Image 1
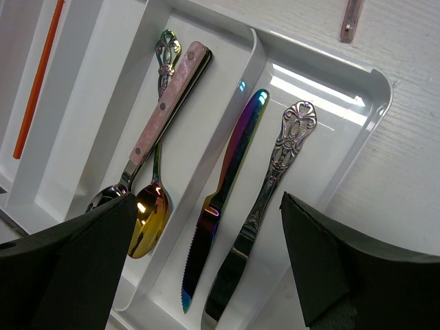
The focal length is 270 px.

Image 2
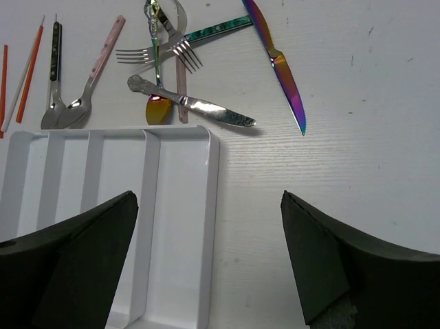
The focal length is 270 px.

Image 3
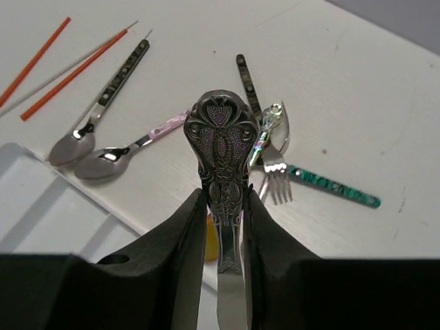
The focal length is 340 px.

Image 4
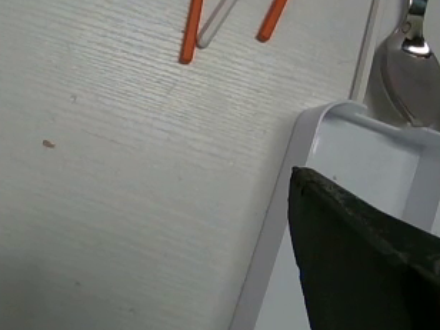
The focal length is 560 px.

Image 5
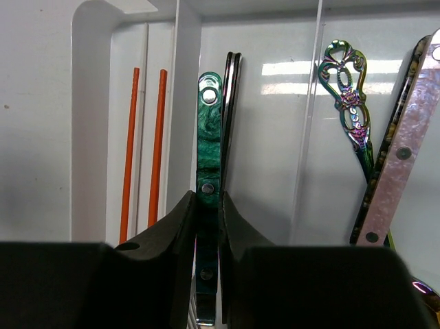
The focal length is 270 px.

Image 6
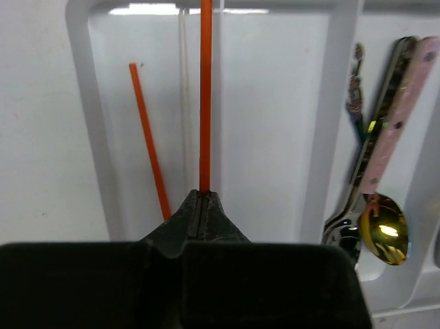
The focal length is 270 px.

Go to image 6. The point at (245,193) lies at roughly 23 centimetres from the camera.
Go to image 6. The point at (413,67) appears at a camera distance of 18 centimetres.
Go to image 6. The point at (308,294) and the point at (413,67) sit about 21 centimetres from each other.
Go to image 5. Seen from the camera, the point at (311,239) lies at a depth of 17 centimetres.
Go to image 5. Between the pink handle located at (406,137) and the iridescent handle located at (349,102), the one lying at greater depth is the iridescent handle.
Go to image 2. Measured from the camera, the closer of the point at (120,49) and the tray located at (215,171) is the tray located at (215,171).
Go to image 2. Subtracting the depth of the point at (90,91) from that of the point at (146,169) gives -8 centimetres.
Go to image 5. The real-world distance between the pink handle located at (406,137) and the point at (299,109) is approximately 6 centimetres.
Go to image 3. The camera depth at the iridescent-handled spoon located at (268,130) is 42 centimetres.
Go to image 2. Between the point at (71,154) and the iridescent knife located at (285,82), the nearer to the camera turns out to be the iridescent knife located at (285,82).
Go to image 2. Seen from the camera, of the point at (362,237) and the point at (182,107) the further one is the point at (182,107).
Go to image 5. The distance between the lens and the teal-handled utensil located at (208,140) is 12 centimetres.
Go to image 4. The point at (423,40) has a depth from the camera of 34 centimetres.
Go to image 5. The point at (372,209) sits 14 centimetres from the camera.
